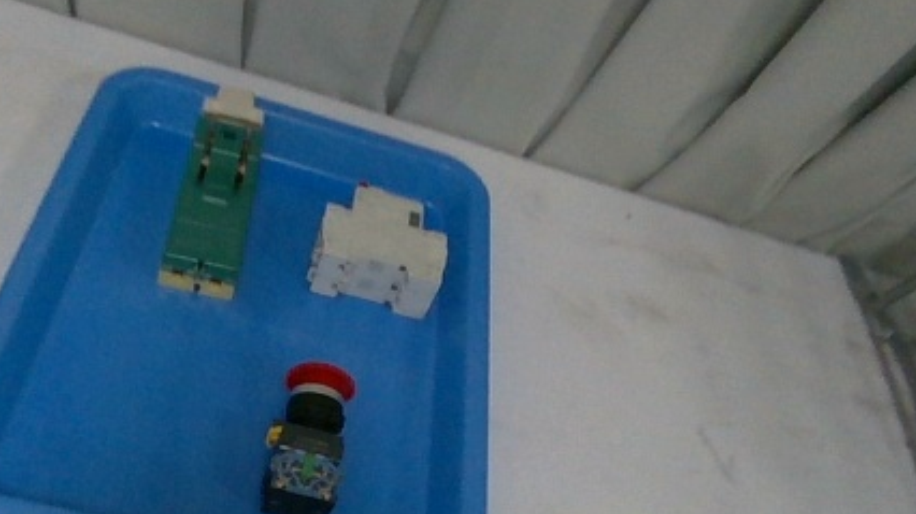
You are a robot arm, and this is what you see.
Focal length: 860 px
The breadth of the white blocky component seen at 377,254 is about 7.6 cm.
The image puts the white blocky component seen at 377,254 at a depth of 49.9 cm.
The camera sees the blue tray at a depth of 44.0 cm.
